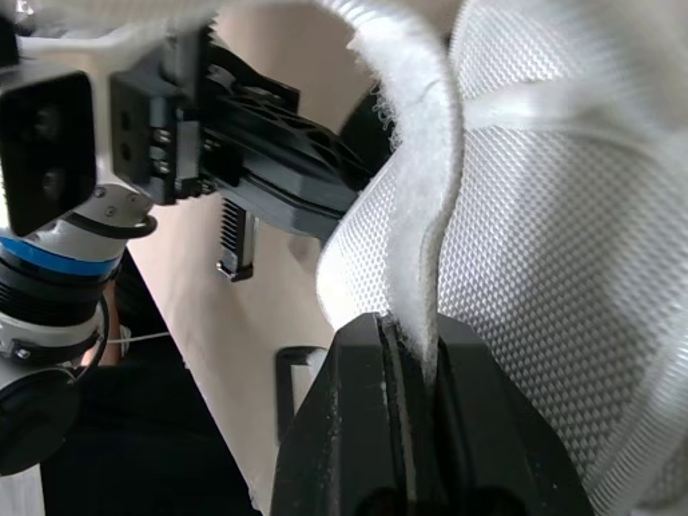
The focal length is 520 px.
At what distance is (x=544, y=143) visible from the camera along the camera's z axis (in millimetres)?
96

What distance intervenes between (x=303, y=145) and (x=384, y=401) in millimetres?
103

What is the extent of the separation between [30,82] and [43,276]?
0.14 metres

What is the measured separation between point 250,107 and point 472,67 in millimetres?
76

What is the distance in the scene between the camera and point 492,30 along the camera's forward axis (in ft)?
0.36

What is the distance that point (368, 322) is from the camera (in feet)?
0.26

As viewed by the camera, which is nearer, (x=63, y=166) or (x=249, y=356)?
(x=63, y=166)

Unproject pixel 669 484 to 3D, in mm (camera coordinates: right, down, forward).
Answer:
(49, 34, 76)

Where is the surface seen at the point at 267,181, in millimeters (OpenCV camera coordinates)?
(-22, -23, 159)

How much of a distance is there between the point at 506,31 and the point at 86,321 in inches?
9.86

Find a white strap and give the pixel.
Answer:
(424, 209)

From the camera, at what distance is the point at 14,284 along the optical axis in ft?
0.80

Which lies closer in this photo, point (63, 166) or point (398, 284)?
point (398, 284)

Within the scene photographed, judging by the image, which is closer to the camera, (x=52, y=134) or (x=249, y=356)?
(x=52, y=134)

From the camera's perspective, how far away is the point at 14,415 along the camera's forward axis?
254mm

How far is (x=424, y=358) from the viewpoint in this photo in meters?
0.07

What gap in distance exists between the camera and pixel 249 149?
0.16 m

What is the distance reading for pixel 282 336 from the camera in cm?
23.1
